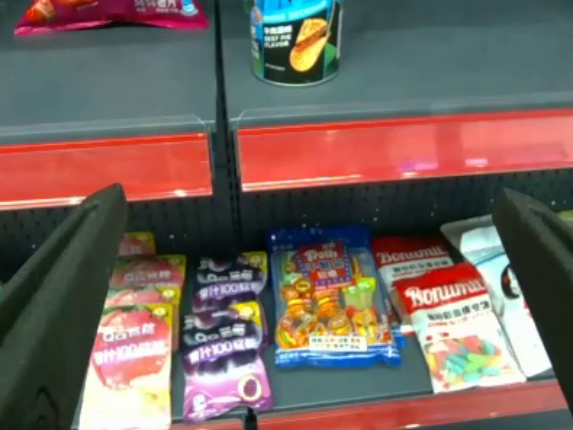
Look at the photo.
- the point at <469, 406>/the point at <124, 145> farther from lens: point at <469, 406>
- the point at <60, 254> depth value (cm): 9
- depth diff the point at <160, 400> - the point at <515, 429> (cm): -38
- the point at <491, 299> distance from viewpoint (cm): 66
